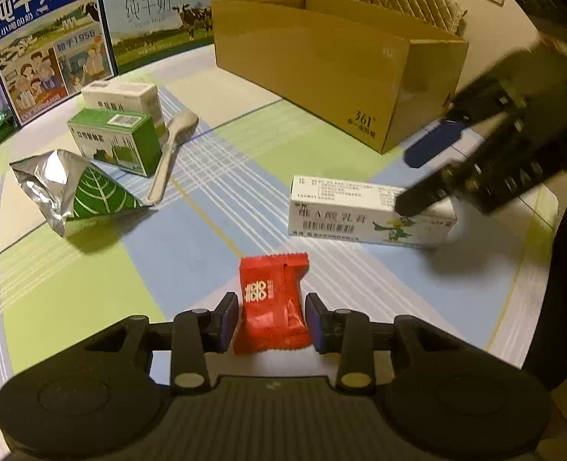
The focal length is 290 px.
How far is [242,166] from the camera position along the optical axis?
26.9 cm

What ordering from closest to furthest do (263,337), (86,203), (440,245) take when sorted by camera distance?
1. (263,337)
2. (86,203)
3. (440,245)

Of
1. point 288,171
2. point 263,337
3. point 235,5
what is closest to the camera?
point 263,337

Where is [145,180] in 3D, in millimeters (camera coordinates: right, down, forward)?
(-136, -50, 257)

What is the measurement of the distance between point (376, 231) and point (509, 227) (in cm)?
17.6

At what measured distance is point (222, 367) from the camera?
0.15 meters

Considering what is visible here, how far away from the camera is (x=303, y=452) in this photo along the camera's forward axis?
0.132 feet

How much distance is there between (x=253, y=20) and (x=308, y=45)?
10.1 cm

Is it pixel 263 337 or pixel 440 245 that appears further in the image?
pixel 440 245

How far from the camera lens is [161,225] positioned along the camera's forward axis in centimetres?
22.1

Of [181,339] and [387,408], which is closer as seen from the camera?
[387,408]

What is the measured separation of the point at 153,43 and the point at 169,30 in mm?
42

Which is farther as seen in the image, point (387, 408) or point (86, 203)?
point (86, 203)

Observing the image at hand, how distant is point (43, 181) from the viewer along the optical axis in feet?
0.65

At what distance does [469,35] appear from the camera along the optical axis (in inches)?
21.39

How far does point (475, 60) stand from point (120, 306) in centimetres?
96.7

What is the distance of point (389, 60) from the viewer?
0.21 meters

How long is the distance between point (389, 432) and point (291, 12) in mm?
350

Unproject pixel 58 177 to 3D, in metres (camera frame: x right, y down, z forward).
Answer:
(-0.205, -0.049, 0.197)

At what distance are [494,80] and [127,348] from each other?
249mm

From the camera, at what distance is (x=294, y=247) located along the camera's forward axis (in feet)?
0.70

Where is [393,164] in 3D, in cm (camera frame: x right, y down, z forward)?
(11.6, -6.9, 28.0)

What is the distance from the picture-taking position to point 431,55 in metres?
0.22
